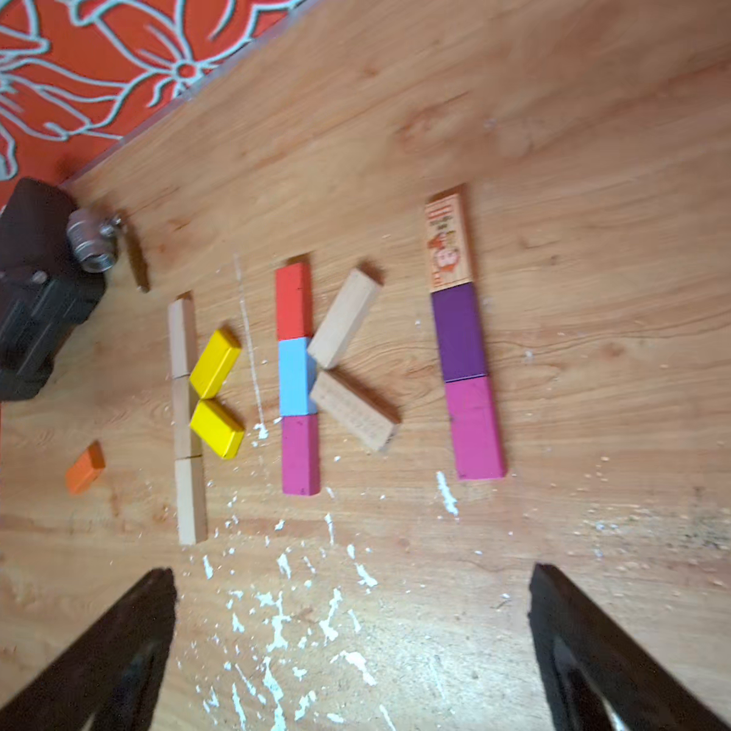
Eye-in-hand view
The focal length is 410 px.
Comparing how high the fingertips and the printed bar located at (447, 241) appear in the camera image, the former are lower.
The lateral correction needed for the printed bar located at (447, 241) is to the right.
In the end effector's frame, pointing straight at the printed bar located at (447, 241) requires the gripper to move up.
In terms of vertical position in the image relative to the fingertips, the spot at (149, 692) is further down.
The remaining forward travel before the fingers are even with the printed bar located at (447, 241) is 22.8 centimetres.
